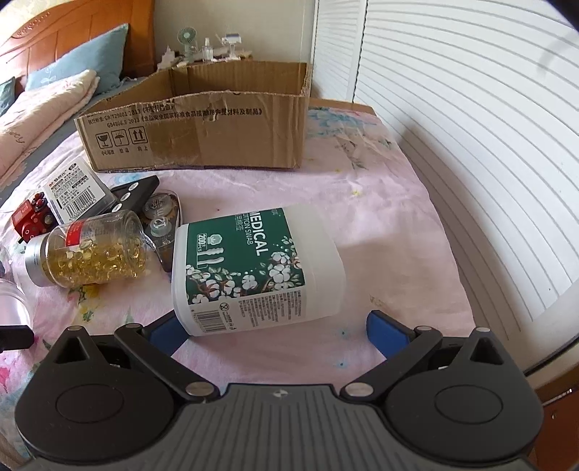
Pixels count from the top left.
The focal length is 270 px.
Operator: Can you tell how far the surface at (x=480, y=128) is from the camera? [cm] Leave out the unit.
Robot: 27.2
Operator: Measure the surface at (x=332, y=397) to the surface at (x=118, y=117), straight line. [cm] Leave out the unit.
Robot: 28.5
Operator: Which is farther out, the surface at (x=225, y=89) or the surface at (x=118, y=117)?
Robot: surface at (x=225, y=89)
